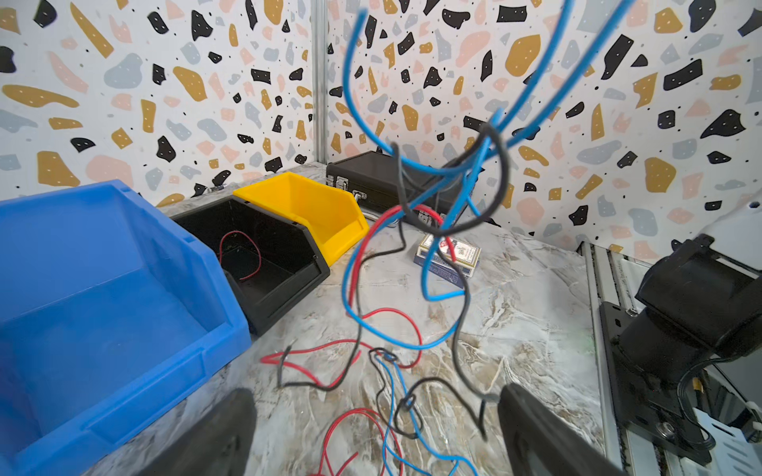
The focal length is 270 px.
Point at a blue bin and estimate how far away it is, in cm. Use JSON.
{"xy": [123, 323], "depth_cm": 28.9}
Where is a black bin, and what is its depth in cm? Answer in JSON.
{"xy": [263, 300], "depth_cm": 27.8}
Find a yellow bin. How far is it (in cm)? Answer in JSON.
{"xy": [313, 204], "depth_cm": 46.7}
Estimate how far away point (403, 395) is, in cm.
26.4
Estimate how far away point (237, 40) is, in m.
0.54
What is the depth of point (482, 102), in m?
0.57
